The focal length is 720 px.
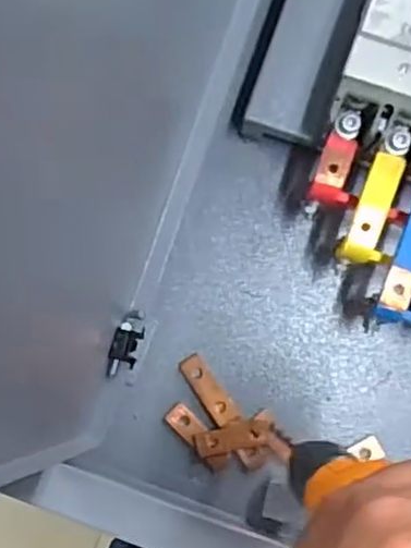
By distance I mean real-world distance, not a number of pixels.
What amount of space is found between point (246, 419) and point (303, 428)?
0.158 ft

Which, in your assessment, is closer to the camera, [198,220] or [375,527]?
[375,527]

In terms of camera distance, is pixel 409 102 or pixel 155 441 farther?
pixel 155 441

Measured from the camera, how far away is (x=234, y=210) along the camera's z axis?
0.582 metres

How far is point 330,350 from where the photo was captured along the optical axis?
1.902 ft

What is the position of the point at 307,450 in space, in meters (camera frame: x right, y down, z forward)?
(0.059, 0.103, 0.417)

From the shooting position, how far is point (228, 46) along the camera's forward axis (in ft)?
1.593

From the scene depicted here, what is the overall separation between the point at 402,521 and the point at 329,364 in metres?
0.336

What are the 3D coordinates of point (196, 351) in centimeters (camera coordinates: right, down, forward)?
(-0.7, 6.3, 57.9)

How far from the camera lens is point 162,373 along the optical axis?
1.888 feet

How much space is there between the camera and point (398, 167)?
1.656 ft

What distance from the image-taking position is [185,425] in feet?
1.856

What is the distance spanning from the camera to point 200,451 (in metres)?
0.560

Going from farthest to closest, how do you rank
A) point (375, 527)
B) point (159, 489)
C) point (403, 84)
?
point (159, 489) → point (403, 84) → point (375, 527)

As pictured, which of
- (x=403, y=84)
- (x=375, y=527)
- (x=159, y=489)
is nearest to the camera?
(x=375, y=527)

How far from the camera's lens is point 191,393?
0.573m

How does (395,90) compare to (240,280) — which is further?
(240,280)

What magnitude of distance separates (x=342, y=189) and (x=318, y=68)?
9.4 centimetres

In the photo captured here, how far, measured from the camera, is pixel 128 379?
0.470 m

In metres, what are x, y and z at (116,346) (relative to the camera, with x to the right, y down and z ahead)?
(-0.058, 0.047, 0.458)

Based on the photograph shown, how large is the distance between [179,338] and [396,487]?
0.305 metres

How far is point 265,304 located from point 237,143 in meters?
0.130

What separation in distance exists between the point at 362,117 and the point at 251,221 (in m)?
0.123
